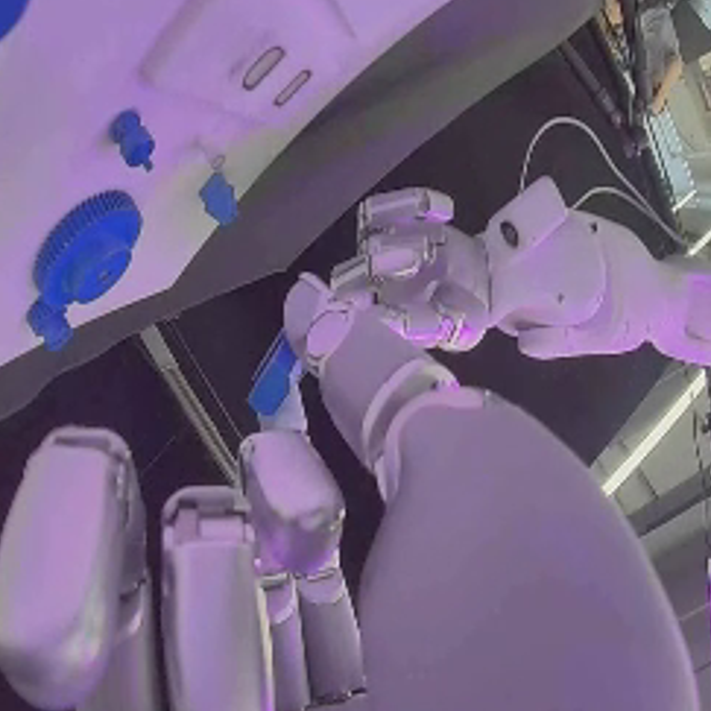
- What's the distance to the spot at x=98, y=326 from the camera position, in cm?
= 28.4
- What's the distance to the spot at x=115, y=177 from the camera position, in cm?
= 16.9
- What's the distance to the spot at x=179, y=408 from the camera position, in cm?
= 93.5
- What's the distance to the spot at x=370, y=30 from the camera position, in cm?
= 21.3
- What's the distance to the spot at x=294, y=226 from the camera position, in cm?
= 55.5
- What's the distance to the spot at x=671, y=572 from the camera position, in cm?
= 215.0
